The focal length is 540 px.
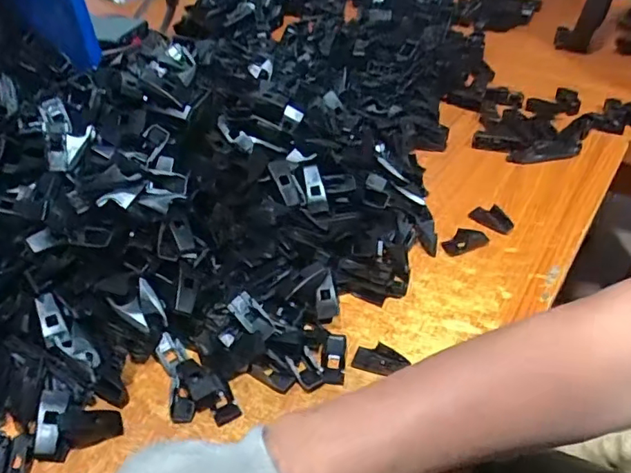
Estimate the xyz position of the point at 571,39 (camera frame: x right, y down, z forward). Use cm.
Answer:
(42.6, -32.9, 89.7)

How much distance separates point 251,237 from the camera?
43.2cm

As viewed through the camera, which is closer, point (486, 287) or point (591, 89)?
point (486, 287)

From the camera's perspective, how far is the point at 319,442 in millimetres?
277

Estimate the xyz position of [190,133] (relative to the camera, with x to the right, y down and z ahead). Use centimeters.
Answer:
(-10.2, -8.4, 44.0)

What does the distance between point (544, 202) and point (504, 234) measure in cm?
6.9

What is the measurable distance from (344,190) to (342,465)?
264 mm

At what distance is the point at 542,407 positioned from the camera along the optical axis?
278 millimetres

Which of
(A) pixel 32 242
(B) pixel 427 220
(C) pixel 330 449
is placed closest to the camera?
(C) pixel 330 449

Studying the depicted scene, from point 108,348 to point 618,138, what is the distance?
0.59m

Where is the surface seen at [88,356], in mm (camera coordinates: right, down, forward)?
(-163, 86, 385)

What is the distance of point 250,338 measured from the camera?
0.40 m

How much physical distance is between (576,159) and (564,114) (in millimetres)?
89

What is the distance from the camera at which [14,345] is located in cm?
39.1

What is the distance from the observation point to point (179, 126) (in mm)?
437

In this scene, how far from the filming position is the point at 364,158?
0.52 m

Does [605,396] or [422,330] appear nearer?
[605,396]

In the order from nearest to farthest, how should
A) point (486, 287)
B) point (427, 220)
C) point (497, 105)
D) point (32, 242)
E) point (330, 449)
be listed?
point (330, 449), point (32, 242), point (486, 287), point (427, 220), point (497, 105)

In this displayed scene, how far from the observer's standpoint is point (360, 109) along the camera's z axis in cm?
60.6

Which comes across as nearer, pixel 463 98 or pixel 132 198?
pixel 132 198

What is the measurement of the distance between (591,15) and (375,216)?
63.4 centimetres

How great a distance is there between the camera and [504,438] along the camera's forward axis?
27.7 centimetres

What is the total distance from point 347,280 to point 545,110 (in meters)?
0.39
